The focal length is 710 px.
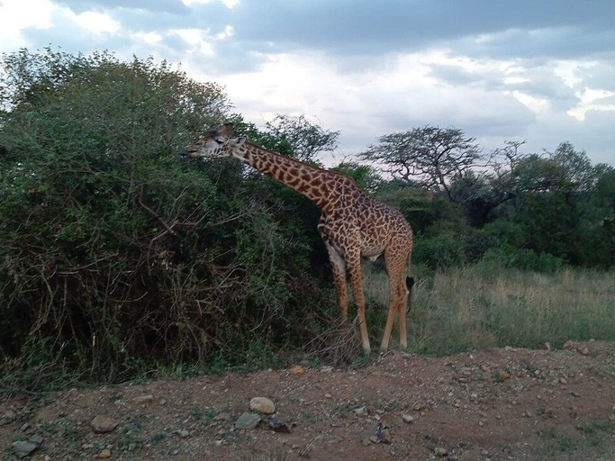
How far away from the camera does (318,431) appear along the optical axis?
6009 mm

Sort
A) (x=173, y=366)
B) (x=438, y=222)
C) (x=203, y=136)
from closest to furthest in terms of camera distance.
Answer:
(x=173, y=366) < (x=203, y=136) < (x=438, y=222)

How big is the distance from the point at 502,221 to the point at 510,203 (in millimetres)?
3180

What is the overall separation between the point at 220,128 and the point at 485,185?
15576 millimetres

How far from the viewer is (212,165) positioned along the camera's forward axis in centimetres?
840

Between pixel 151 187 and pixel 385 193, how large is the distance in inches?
369

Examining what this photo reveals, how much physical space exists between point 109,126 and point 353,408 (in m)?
3.64

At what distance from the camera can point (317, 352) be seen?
779cm

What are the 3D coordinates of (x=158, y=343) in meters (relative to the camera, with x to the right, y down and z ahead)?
(-1.57, 1.19, 7.43)

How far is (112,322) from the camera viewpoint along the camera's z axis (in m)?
6.94

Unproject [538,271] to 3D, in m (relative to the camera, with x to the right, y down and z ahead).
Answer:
(5.19, 0.92, 15.95)

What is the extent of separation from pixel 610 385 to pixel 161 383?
4.86 meters

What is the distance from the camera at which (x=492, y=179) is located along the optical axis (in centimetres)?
2275

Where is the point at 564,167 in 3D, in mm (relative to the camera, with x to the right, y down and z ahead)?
(8088, -1973, 22401)

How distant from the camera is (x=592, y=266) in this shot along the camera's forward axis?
57.7 feet

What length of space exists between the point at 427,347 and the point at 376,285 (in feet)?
9.12

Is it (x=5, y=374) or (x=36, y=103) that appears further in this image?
(x=36, y=103)

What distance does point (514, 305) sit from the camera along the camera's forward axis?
10733 mm

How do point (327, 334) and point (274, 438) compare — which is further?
point (327, 334)

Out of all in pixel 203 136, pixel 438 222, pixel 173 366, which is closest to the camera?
pixel 173 366

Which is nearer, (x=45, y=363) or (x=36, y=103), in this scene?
(x=45, y=363)

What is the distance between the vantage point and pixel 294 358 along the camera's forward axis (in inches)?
299

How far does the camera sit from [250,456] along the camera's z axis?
215 inches
